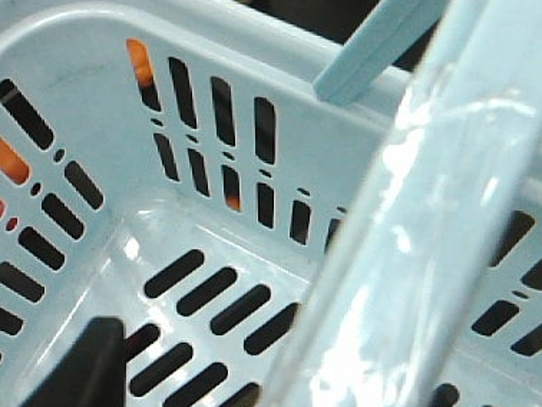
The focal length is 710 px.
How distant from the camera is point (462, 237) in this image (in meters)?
0.083

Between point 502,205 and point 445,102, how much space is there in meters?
0.014

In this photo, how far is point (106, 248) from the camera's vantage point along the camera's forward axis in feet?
1.148

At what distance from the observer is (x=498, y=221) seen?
8.5 cm

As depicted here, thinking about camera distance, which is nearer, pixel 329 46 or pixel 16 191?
pixel 329 46

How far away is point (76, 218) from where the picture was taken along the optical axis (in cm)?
35.3

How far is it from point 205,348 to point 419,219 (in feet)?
1.027

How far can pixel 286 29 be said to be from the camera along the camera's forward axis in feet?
0.668

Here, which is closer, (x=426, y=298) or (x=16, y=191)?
(x=426, y=298)

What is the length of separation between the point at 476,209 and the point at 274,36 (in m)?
0.131

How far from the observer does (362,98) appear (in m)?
0.206

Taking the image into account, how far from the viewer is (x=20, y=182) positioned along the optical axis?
12.47 inches

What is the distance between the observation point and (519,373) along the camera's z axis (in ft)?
1.035

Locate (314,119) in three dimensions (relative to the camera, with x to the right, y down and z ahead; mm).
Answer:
(13, -26, 219)

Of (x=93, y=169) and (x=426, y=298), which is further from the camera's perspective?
(x=93, y=169)

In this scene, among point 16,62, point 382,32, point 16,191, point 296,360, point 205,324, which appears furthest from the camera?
point 205,324

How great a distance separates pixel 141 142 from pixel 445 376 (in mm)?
181

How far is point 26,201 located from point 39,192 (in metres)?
0.017

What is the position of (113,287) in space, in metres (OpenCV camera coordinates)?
(-0.078, 0.042, 0.346)

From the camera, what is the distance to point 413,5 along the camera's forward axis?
5.84 inches

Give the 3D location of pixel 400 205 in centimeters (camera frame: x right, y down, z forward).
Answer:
(1.5, 0.0, 8.5)

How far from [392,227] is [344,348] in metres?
0.015

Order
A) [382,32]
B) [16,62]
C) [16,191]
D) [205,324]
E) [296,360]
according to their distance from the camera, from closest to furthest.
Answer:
[296,360], [382,32], [16,62], [16,191], [205,324]
